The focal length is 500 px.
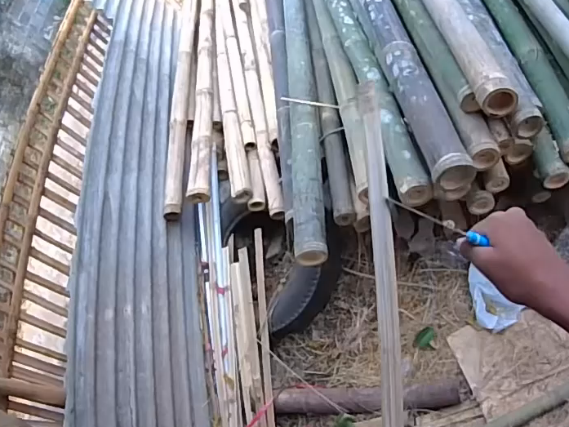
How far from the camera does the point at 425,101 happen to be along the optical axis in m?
1.059

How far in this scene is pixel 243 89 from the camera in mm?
1957

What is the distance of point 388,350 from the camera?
15.61 inches

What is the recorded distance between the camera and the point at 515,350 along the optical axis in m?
1.293

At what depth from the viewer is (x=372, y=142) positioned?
0.446m

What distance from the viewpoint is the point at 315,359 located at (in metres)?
1.623

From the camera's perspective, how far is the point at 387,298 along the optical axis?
406 millimetres

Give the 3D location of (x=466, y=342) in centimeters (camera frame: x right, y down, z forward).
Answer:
(54.3, 37.7, 139.1)

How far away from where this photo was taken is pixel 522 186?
1.420 metres

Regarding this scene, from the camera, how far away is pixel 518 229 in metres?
0.413
